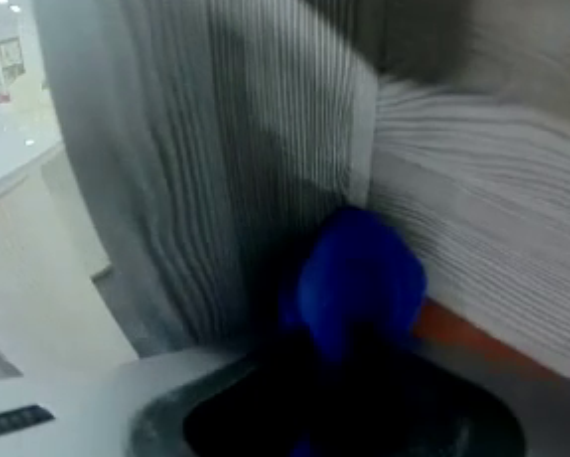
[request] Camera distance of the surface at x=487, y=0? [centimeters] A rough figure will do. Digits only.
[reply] 8
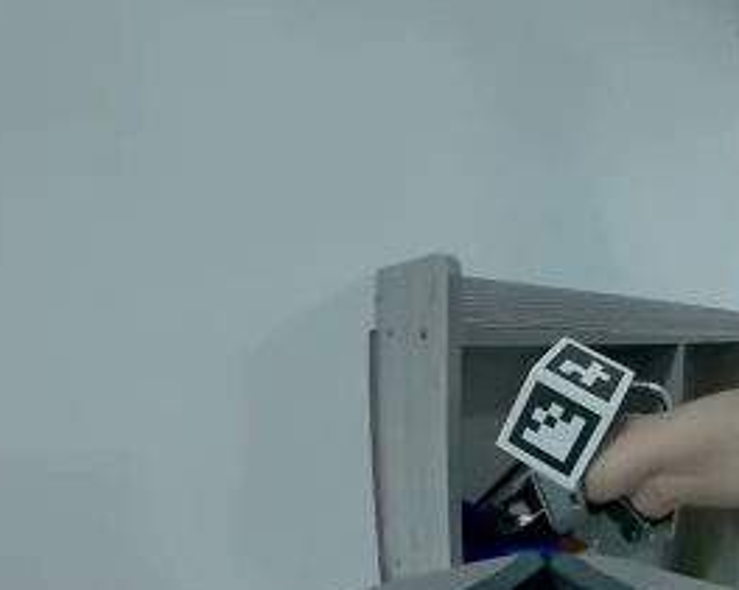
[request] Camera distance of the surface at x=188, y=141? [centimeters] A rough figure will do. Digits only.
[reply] 36
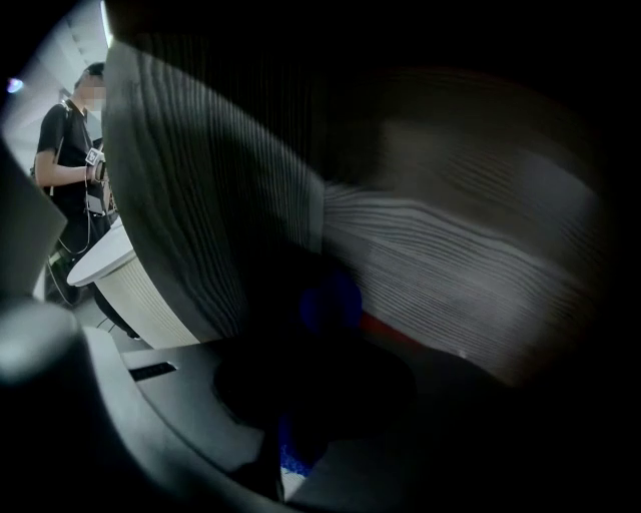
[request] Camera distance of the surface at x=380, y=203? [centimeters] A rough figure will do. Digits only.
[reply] 10
